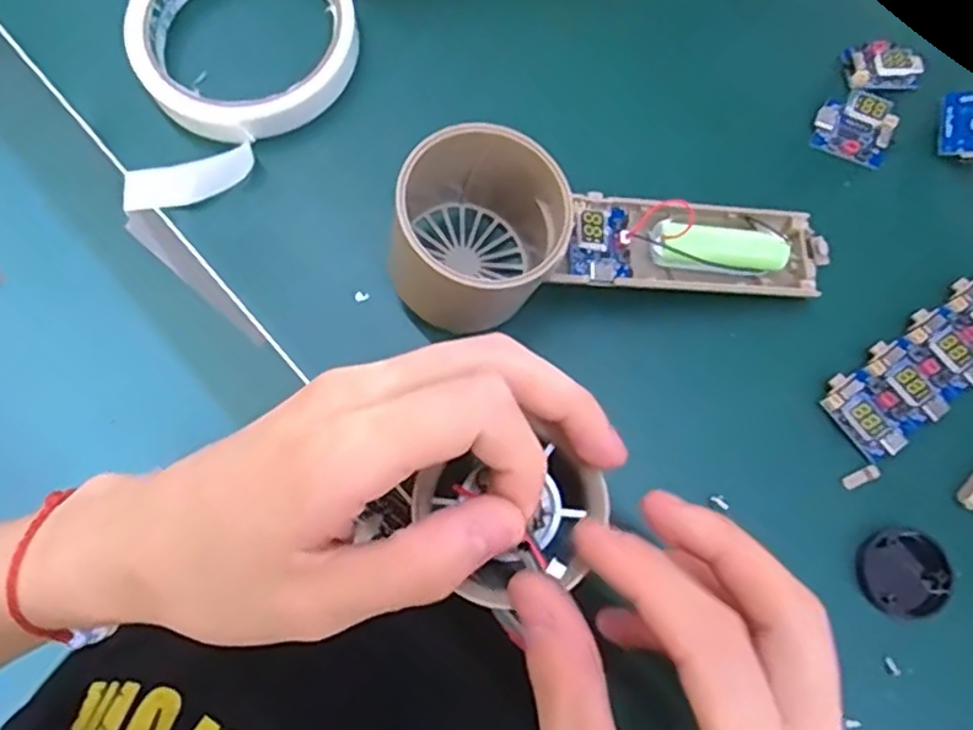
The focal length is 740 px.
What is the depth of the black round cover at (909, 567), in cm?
25.9
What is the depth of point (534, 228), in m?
0.238
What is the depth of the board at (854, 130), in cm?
30.0
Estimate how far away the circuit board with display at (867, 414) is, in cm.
26.9
